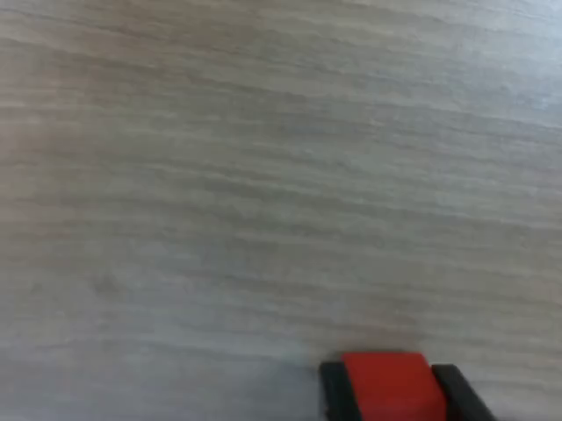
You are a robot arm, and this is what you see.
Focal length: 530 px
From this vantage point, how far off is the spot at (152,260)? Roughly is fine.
0.16m
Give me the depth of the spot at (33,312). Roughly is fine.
0.16m
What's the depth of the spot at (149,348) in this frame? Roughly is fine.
0.17m
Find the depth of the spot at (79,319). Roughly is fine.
0.16m
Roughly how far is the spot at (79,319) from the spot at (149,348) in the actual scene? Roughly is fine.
0.02m
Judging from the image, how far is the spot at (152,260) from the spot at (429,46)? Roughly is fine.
0.10m
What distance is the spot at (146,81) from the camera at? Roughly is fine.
0.15m
